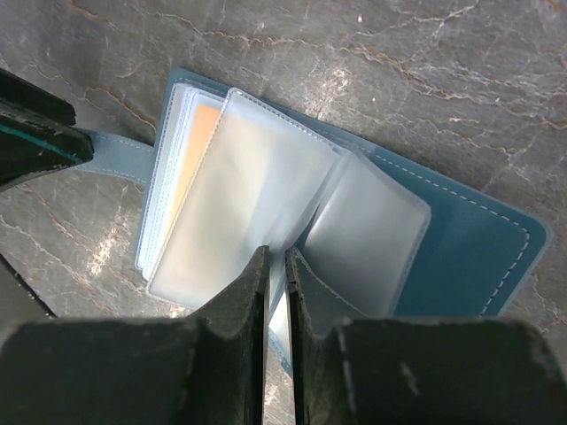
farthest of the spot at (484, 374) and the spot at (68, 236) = The spot at (68, 236)
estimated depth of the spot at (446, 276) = 128 mm
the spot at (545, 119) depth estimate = 112 mm
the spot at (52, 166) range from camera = 147 mm
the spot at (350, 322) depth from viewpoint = 34 mm
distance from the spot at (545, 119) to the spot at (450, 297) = 68 mm
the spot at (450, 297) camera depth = 129 mm
